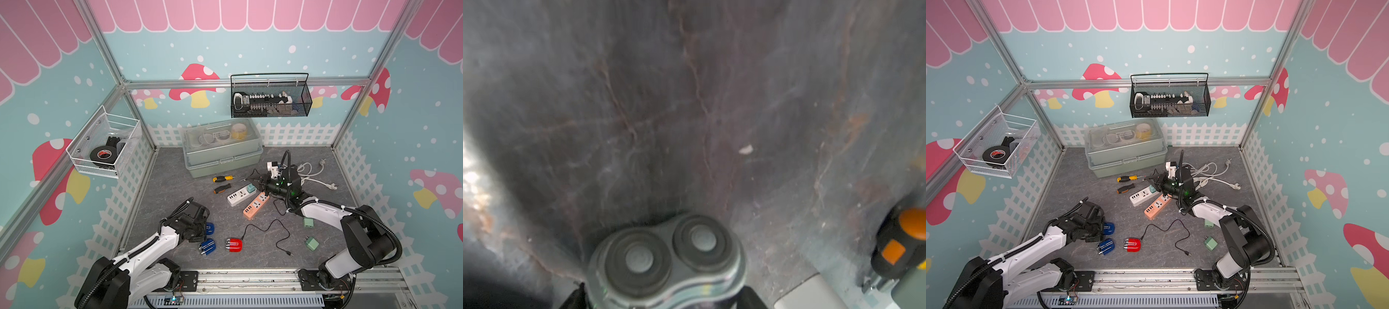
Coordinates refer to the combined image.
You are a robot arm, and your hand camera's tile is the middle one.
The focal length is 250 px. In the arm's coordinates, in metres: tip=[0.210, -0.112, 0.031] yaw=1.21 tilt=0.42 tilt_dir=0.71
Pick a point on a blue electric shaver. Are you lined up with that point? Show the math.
Blue electric shaver: at (666, 256)
Where the gripper would land: (658, 304)
Gap right in the image ≈ 0.003 m
Gap up in the image ≈ 0.029 m
Image right, in the arm's axes = (cos(yaw), sin(yaw)) = (cos(1.21), sin(1.21)) = (0.353, 0.936)
Image up, in the arm's axes = (-sin(yaw), cos(yaw)) = (-0.936, 0.353)
Move = gap right · image right + gap up · image up = 0.003 · (0.353, 0.936) + 0.029 · (-0.936, 0.353) = (-0.026, 0.013) m
Goal = tip + move = (0.210, -0.112) + (-0.026, 0.013) = (0.184, -0.099) m
Distance to move = √((-0.026)² + 0.013²) = 0.029 m
Lined up (within 0.02 m)? 0.029 ≥ 0.02, so no
